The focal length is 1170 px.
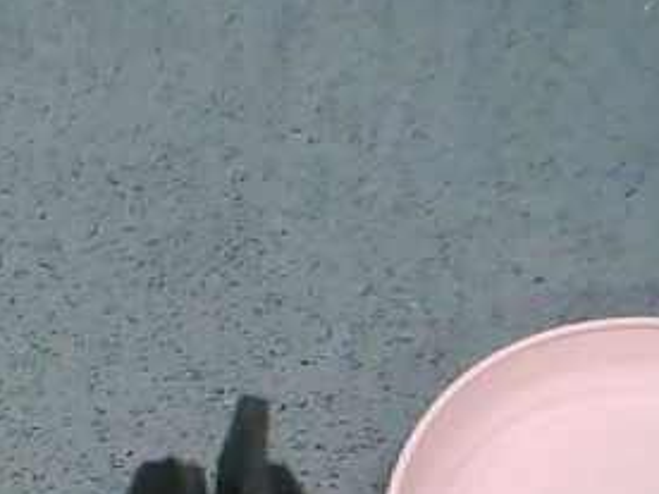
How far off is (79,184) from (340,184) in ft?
0.329

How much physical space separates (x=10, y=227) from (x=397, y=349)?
0.147m

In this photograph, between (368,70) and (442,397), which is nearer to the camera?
(442,397)

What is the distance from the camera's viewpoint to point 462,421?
1.177 feet

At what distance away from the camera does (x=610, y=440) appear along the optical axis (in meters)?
0.379

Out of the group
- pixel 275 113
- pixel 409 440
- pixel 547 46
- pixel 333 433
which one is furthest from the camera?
pixel 547 46

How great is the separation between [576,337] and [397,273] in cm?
7.4

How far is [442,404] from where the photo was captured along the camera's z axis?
353mm

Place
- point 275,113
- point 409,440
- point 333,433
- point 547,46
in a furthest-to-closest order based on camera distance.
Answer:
1. point 547,46
2. point 275,113
3. point 333,433
4. point 409,440

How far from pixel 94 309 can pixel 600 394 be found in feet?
0.558

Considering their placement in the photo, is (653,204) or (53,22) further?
(53,22)

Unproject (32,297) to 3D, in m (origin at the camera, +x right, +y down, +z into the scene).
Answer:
(-0.103, 0.017, 0.399)

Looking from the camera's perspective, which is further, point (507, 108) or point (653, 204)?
point (507, 108)

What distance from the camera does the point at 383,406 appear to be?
1.262 ft

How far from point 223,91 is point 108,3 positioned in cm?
7.8

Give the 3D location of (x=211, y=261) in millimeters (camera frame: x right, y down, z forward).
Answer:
(-43, 5, 421)

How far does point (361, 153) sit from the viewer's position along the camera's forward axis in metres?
0.471

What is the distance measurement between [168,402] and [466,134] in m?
0.181

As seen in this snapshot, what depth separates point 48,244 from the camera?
1.368 ft

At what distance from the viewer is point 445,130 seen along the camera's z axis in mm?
486

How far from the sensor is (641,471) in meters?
0.374

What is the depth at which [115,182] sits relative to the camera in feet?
1.453

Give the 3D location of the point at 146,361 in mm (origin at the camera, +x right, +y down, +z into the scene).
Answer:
(-61, 38, 386)
